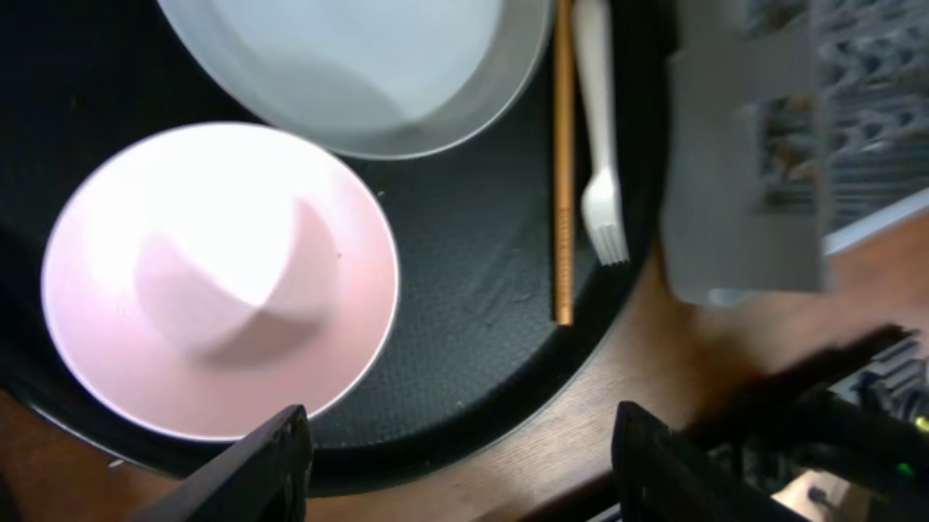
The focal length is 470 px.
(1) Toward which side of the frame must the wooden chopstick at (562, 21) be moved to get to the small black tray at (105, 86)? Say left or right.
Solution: Left
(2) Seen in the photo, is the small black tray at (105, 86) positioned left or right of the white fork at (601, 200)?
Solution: Left
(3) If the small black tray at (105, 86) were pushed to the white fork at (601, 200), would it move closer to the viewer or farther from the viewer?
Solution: Farther
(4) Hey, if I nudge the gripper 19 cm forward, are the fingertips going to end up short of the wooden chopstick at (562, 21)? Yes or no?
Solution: Yes
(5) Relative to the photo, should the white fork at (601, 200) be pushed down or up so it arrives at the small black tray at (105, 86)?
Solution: Up
